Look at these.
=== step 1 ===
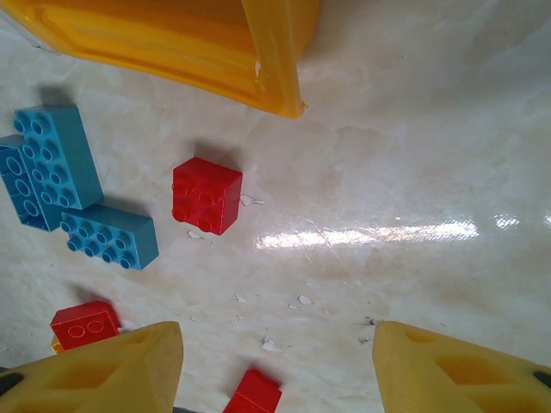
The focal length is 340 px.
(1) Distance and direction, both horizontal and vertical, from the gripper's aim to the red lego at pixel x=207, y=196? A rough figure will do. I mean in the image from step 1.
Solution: left 4cm, up 0cm
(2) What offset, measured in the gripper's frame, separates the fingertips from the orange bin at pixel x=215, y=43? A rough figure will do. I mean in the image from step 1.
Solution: left 2cm, up 7cm, forward 6cm
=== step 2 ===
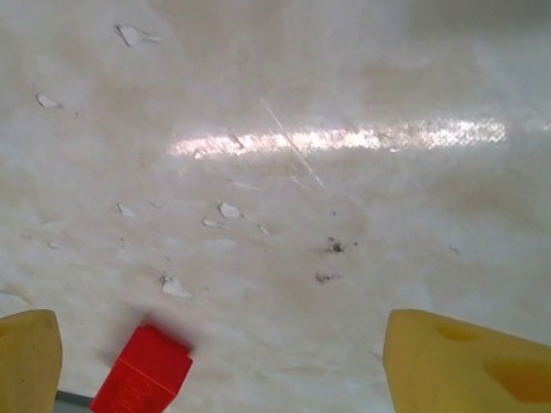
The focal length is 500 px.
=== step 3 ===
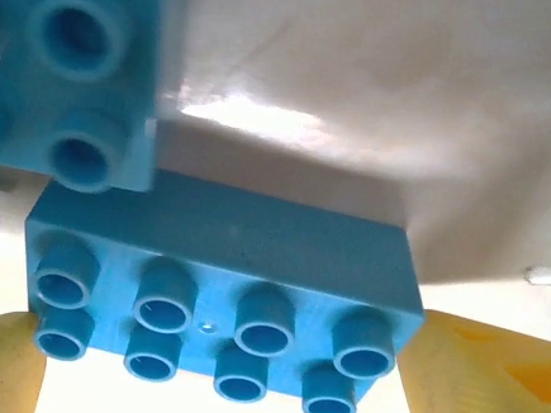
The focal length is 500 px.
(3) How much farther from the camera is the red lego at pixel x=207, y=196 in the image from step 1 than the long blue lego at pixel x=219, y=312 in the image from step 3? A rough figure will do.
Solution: 9cm
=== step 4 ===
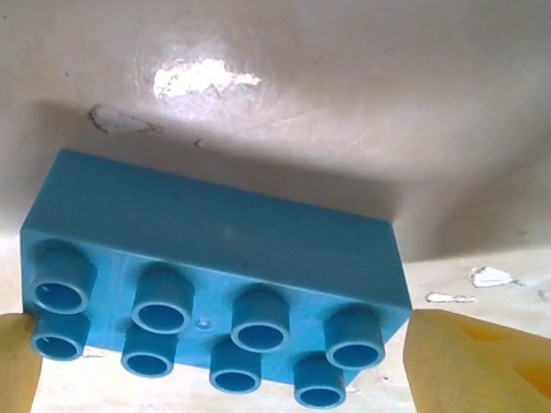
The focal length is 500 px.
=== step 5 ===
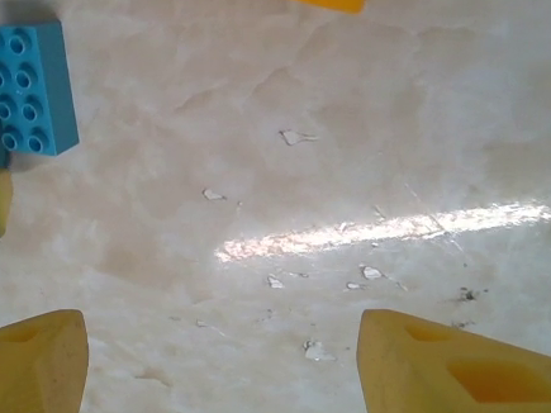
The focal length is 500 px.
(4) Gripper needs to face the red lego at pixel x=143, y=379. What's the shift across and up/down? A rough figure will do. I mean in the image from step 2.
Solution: left 3cm, down 12cm
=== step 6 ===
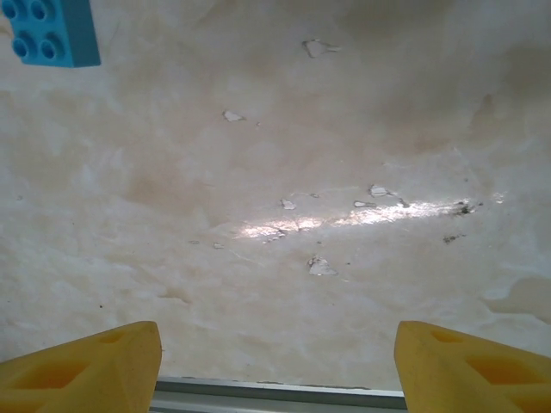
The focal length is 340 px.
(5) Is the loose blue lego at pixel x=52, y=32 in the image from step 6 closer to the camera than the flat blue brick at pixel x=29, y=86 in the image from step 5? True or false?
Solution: true
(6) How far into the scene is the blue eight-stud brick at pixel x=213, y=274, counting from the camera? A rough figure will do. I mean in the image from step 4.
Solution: 8cm
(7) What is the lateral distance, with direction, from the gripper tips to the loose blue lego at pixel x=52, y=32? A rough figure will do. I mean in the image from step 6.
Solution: left 10cm
